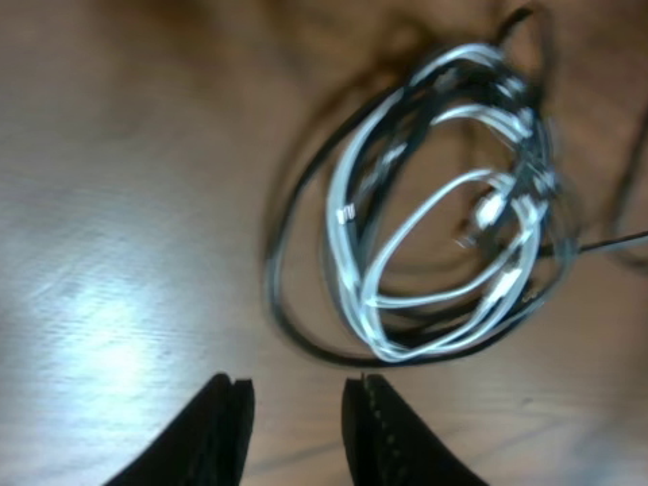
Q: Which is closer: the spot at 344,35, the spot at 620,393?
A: spot at 344,35
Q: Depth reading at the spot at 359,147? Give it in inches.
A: 7.2
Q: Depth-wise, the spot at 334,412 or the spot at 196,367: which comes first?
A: spot at 196,367
